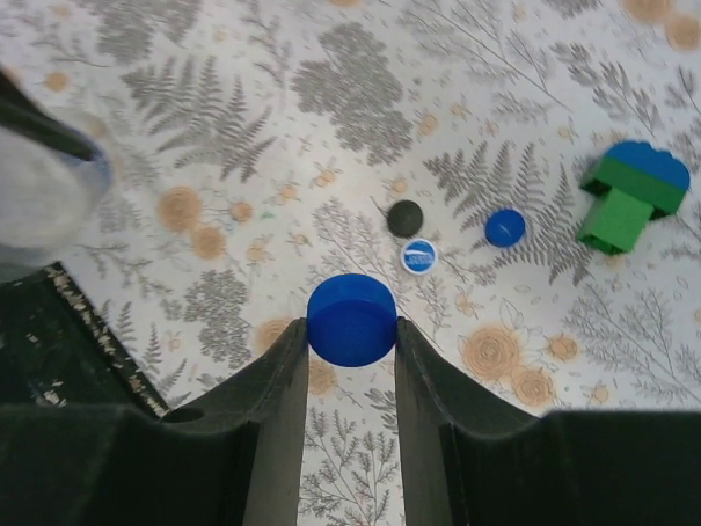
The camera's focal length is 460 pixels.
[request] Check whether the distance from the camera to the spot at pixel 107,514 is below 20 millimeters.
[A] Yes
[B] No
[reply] B
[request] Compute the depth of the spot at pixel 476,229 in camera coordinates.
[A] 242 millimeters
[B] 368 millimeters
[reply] B
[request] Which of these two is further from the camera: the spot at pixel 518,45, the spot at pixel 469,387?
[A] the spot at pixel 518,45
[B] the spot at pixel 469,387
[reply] A
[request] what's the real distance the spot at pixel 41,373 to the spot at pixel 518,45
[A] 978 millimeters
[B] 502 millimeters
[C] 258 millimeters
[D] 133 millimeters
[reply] B
